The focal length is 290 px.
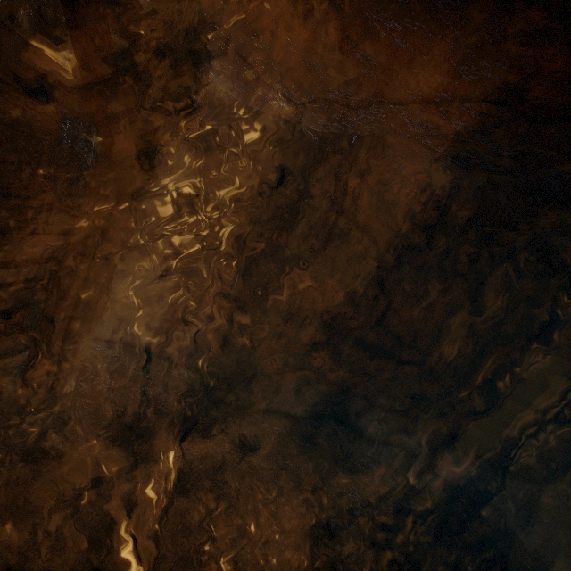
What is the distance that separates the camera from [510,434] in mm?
5043

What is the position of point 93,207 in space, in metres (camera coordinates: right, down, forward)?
(-1.86, -0.75, 2.76)

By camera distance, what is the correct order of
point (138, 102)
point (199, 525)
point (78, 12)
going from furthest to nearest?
point (199, 525) > point (138, 102) > point (78, 12)

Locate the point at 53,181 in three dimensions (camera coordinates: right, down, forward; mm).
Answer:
(-2130, -956, 2627)

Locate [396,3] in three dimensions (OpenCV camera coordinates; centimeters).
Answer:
(67, -169, 171)

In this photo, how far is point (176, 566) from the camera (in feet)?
8.04

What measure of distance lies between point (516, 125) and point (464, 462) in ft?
19.9

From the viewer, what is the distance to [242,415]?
4.61 m

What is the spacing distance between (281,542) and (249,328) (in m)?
2.75

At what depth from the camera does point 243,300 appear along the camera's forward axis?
15.8 ft

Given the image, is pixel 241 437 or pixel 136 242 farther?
pixel 136 242

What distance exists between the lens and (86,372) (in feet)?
13.6

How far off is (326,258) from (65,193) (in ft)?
11.1

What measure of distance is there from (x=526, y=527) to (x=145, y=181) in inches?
316

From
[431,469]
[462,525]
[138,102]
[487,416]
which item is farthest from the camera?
[487,416]

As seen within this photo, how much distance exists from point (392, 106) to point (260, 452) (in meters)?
4.56

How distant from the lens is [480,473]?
5520 millimetres

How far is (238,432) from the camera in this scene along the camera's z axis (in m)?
4.21

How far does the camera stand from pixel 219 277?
199 inches

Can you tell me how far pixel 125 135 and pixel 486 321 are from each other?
5568 mm

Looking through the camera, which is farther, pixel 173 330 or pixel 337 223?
pixel 173 330

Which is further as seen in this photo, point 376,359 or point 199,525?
point 376,359

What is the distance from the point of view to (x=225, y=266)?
16.5 ft
